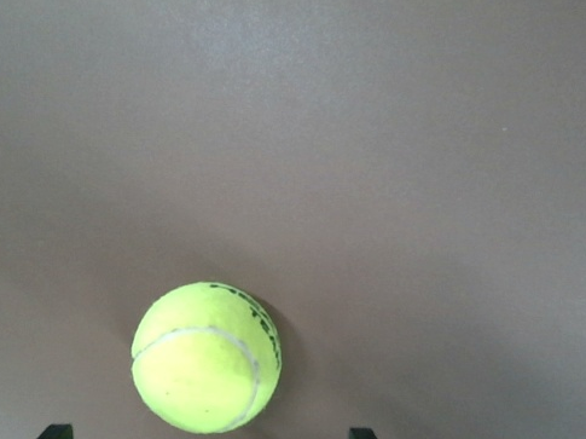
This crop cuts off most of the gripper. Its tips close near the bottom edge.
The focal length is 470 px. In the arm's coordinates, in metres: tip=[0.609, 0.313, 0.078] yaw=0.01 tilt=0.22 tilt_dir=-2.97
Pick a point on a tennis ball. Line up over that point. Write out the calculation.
Tennis ball: at (207, 345)
Spot straight below the gripper: (227, 415)
Offset right in the image ≈ -0.007 m
Offset up in the image ≈ 0.028 m
Image right, in the arm's axes = (cos(yaw), sin(yaw)) = (cos(0.01), sin(0.01)) = (1.000, 0.010)
Image up, in the arm's axes = (-sin(yaw), cos(yaw)) = (-0.010, 1.000)
Move = offset right × image right + offset up × image up = -0.007 × (1.000, 0.010) + 0.028 × (-0.010, 1.000) = (-0.007, 0.028) m
Goal = tip + move = (0.609, 0.313) + (-0.007, 0.028) = (0.602, 0.341) m
Distance to move = √((-0.007)² + 0.028²) = 0.029 m
Already lined up (within 0.02 m)? 0.029 ≥ 0.02, so no
